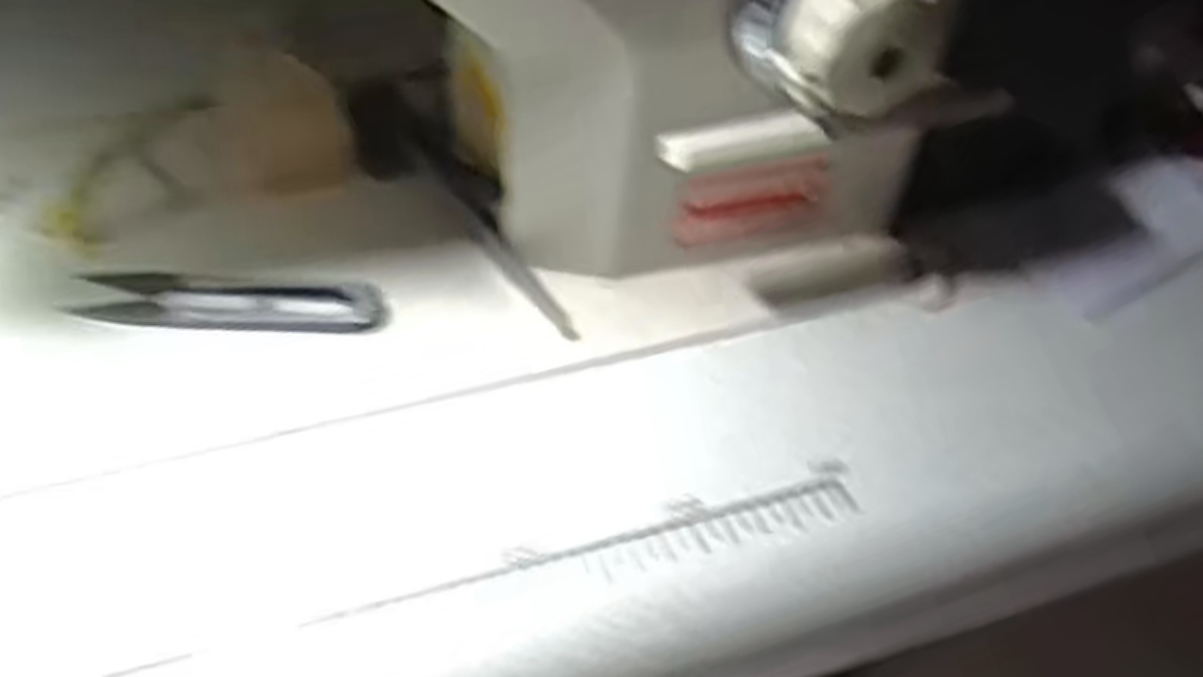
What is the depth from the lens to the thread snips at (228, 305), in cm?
40.6
